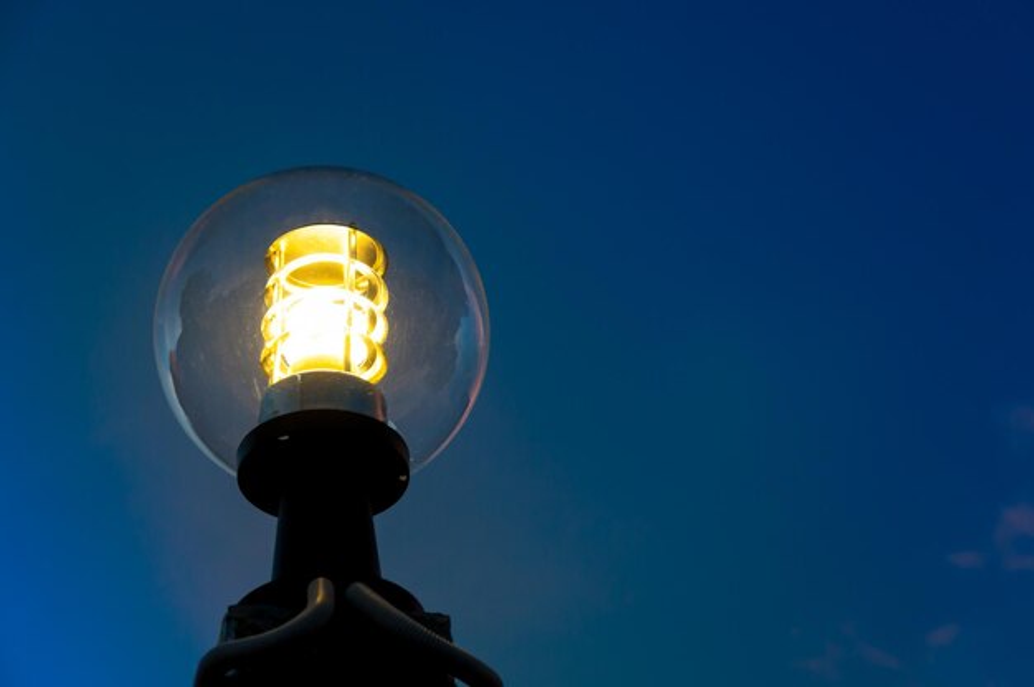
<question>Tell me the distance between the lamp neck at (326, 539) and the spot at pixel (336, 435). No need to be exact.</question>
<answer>approximately 0.1 metres</answer>
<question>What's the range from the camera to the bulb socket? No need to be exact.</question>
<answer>approximately 1.3 metres</answer>
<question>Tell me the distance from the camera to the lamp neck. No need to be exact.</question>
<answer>approximately 1.2 metres</answer>
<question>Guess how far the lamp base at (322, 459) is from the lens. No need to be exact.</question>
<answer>approximately 1.3 metres</answer>
